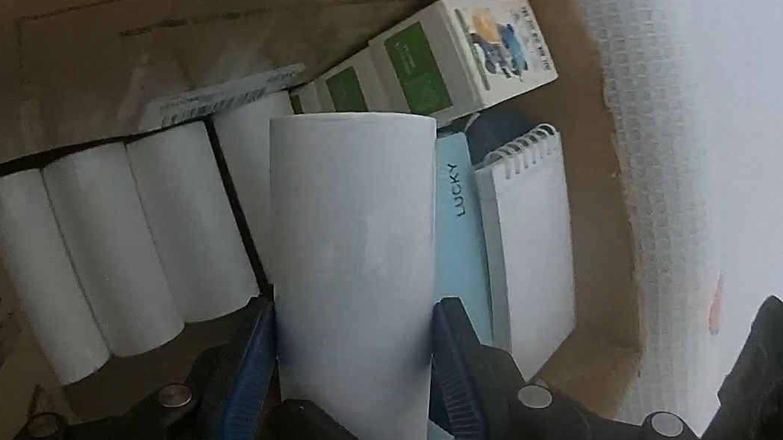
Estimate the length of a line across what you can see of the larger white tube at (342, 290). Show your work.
Actual span ≈ 4.0 cm
Endpoints: (275, 290), (432, 291)
Span in the image = √((432 - 275)² + (291 - 290)²) = 157 px
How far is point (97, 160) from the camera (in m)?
0.189
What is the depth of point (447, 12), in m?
0.171
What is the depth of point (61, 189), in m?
0.180
